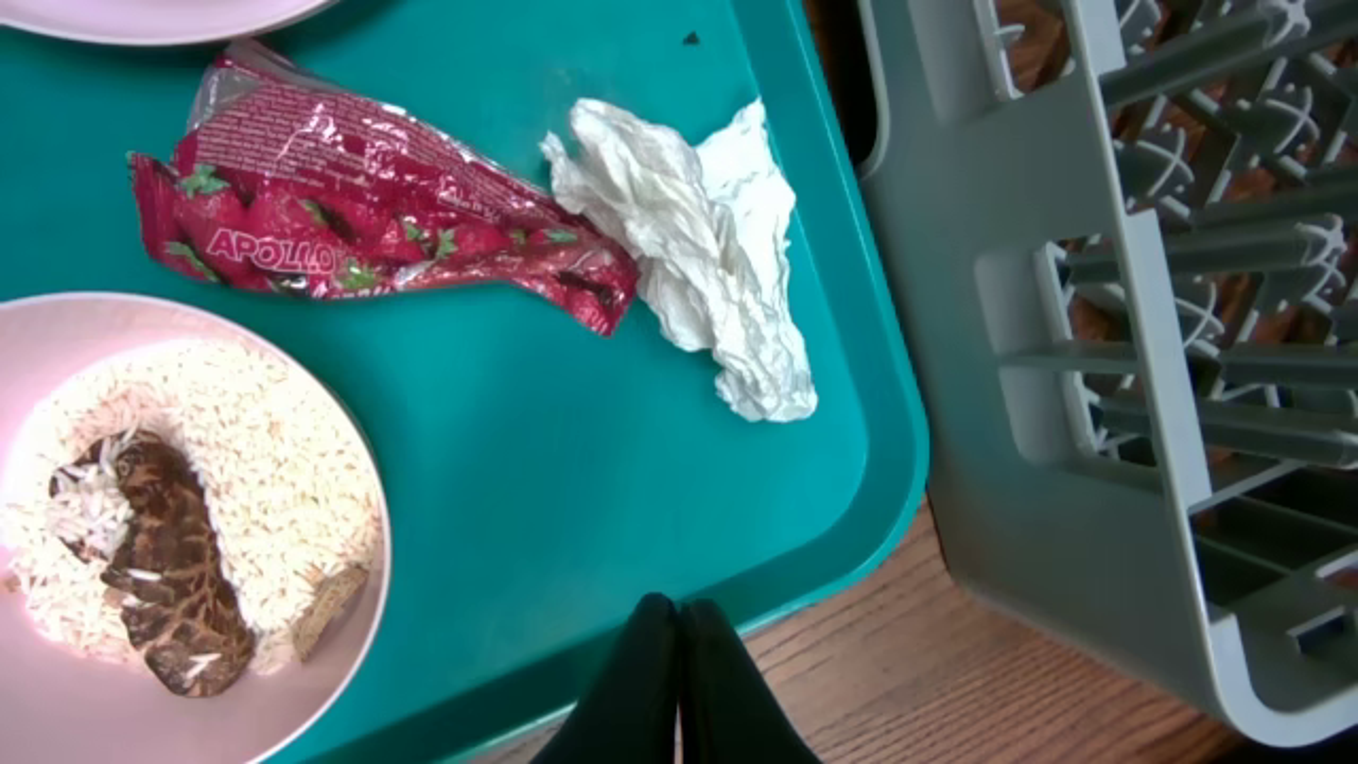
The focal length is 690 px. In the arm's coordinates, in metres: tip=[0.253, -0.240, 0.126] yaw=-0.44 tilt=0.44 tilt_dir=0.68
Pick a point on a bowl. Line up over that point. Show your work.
Bowl: pixel (88, 709)
Spot straight below the gripper: (596, 463)
Gap right in the image ≈ -0.132 m
Gap up in the image ≈ -0.055 m
Image right, in the arm's axes = (cos(yaw), sin(yaw)) = (cos(-0.44), sin(-0.44)) = (0.905, -0.426)
Image up, in the arm's axes = (-sin(yaw), cos(yaw)) = (0.426, 0.905)
Move = gap right × image right + gap up × image up = -0.132 × (0.905, -0.426) + (-0.055) × (0.426, 0.905) = (-0.143, 0.006) m
Goal = tip + move = (0.253, -0.240) + (-0.143, 0.006) = (0.110, -0.234) m
Distance to move = √((-0.143)² + 0.006²) = 0.143 m
Lined up before moving (within 0.02 m)? 0.143 ≥ 0.02, so no
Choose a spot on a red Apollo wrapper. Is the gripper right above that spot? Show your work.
Red Apollo wrapper: pixel (319, 200)
Spot straight below the gripper: (596, 463)
Gap right in the image ≈ -0.074 m
Gap up in the image ≈ 0.076 m
Image right, in the arm's axes = (cos(yaw), sin(yaw)) = (cos(-0.44), sin(-0.44)) = (0.905, -0.426)
Image up, in the arm's axes = (-sin(yaw), cos(yaw)) = (0.426, 0.905)
Move = gap right × image right + gap up × image up = -0.074 × (0.905, -0.426) + 0.076 × (0.426, 0.905) = (-0.035, 0.100) m
Goal = tip + move = (0.253, -0.240) + (-0.035, 0.100) = (0.218, -0.140) m
Distance to move = √((-0.035)² + 0.100²) = 0.106 m
Lined up (within 0.02 m)? 0.106 ≥ 0.02, so no
